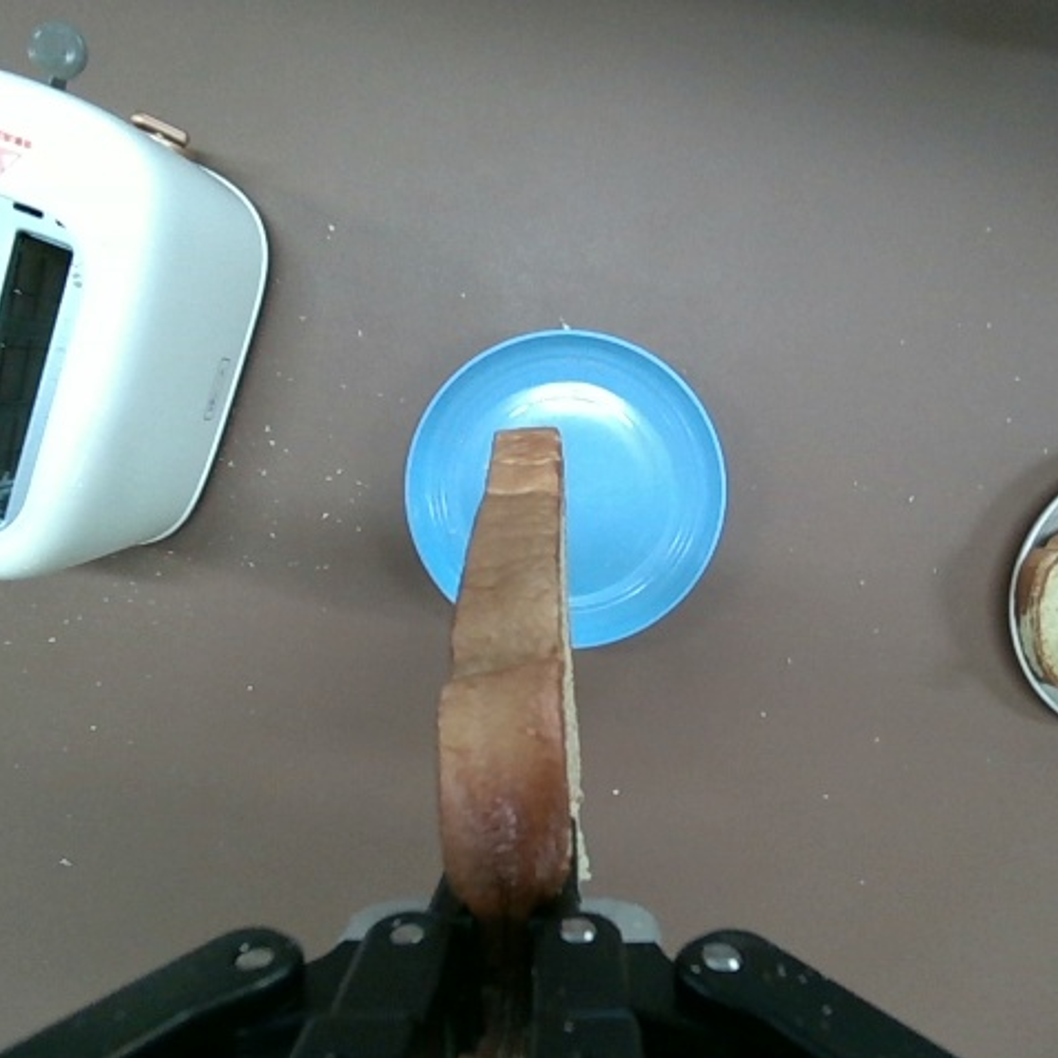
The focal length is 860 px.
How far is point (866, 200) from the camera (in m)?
0.531
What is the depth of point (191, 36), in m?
0.498
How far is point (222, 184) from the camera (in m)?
0.481
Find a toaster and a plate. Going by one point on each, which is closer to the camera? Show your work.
Toaster: at (63, 275), depth: about 40.0 cm
Plate: at (642, 463), depth: about 54.3 cm
Compare the depths: 40.0 < 54.3
Closer: toaster
